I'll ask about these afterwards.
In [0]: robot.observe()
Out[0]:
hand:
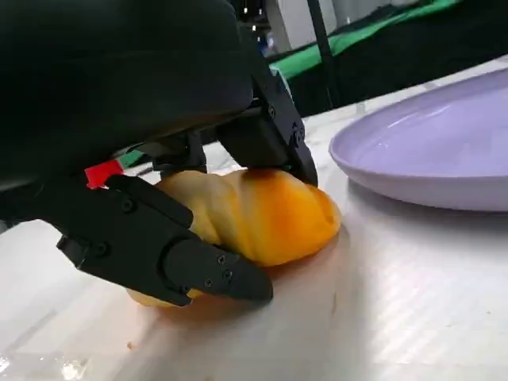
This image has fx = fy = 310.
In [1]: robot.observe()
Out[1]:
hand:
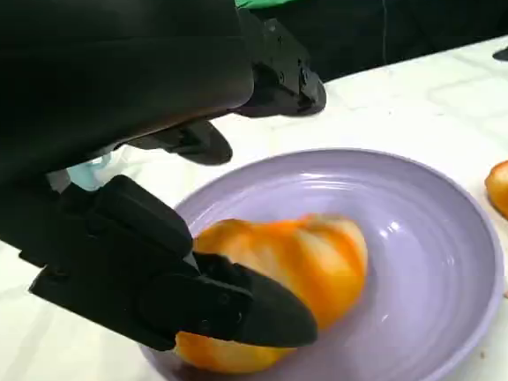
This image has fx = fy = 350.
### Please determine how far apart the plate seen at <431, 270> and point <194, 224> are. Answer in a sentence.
A straight line from the plate seen at <431, 270> to point <194, 224> would be 15.5 centimeters long.

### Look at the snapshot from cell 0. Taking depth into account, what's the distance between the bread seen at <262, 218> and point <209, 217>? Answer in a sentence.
Point <209, 217> lies at a distance from the bread seen at <262, 218> of about 2.4 centimeters.

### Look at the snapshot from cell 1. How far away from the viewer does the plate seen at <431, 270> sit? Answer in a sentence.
The plate seen at <431, 270> appears at a camera distance of 18.0 centimeters.

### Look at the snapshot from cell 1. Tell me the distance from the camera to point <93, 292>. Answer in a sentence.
The distance from the camera to point <93, 292> comes out to 8.7 centimeters.

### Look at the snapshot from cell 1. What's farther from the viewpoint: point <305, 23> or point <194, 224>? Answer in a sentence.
Given point <305, 23> and point <194, 224>, the farther one from the lens is point <305, 23>.

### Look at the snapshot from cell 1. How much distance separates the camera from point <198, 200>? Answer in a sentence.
From where the picture was taken, point <198, 200> is about 26.2 centimeters away.

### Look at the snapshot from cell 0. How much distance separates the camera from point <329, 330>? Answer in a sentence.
Point <329, 330> lies at roughly 12.0 centimeters from the camera.

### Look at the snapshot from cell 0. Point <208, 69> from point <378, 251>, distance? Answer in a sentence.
The estimated distance from point <378, 251> to point <208, 69> is 12.0 centimeters.

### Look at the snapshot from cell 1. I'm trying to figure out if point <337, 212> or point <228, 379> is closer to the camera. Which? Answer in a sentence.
Measured from the camera, the closer of point <337, 212> and point <228, 379> is point <228, 379>.

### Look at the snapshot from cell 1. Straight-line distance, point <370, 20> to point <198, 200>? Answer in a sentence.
Taking depth into account, point <370, 20> and point <198, 200> are 58.1 centimeters apart.

